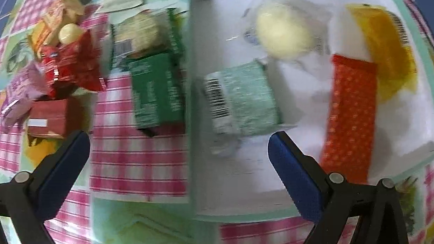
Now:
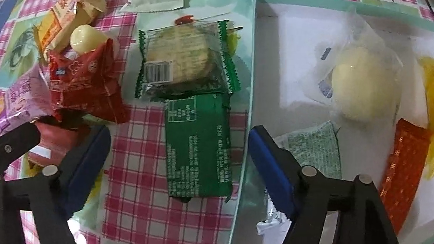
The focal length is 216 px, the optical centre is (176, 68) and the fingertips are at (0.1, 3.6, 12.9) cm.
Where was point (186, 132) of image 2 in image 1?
[145, 79]
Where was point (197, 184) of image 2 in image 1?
[156, 115]
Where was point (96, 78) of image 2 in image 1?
[80, 57]
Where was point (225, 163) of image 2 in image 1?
[175, 97]
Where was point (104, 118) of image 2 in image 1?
[88, 88]
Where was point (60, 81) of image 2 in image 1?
[53, 61]
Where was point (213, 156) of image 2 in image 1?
[165, 93]
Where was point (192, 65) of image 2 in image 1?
[147, 38]
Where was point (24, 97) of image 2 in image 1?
[24, 84]
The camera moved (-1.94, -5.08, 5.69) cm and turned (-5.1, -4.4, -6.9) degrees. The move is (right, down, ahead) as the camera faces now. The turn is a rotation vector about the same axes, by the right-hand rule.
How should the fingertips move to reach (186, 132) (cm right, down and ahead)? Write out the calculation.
Match in image 1: (145, 79)
Lens distortion: small
Without the rotation = (145, 79) rotated by (5.1, 4.4, 6.9) degrees = (162, 57)
Parallax in y = 57 − 132 = -75 px
Pixels from centre = 57 − 68 = -11 px
Depth = (focal length × move down − pixels from centre × move ahead) / parallax = (216 × (-5.08) − (-11) × 5.69) / (-75) = (-1097.28 − (-62.59)) / (-75) = -1034.69 / (-75) = 13.8 cm
Right of the camera = (x − centre x) × depth / focal length = (186 − 176) × 13.8 / 216 = 0.6 cm
Down from the camera = (y − centre y) × depth / focal length = (132 − 68) × 13.8 / 216 = 4.1 cm
Offset = (right, down, depth) − fingertips = (0.6, 4.1, 13.8) − (0.1, 3.6, 12.9) = (0.5, 0.5, 0.9) cm
Would closing now pinch that exact spot? maybe
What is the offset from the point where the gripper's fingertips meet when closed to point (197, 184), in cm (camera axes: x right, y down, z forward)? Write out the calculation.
Match in image 1: (156, 115)
Lens distortion: too large to triangulate
Estimated depth ≈ 12.0 cm
Right of the camera ≈ 1.3 cm
Down from the camera ≈ 7.2 cm
Offset = (right, down, depth) − fingertips = (1.3, 7.2, 12.0) − (0.1, 3.6, 12.9) = (1.2, 3.6, -0.9) cm
Would closing now pinch that exact spot? no
